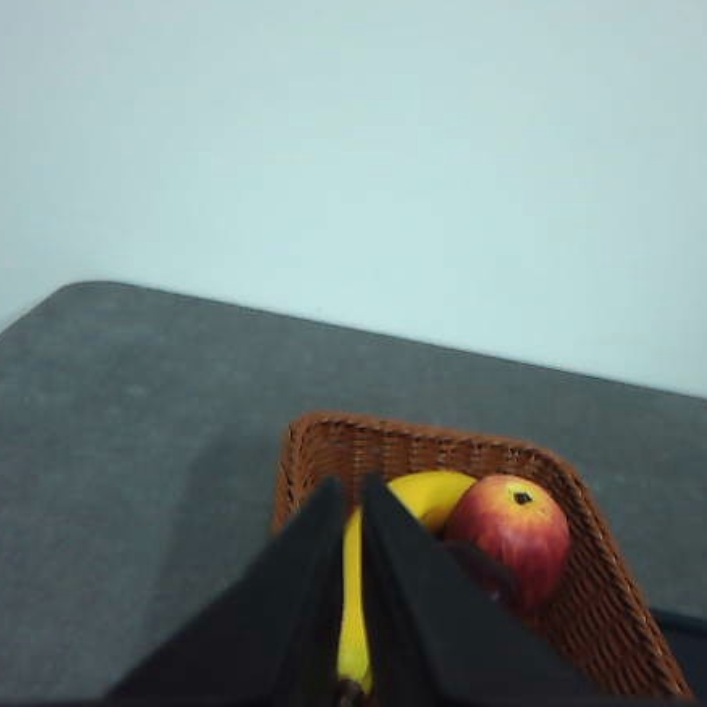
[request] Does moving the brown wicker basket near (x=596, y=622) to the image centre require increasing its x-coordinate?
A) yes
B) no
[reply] B
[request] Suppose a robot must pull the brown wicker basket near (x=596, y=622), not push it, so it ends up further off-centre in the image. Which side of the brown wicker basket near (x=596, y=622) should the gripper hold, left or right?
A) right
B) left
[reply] A
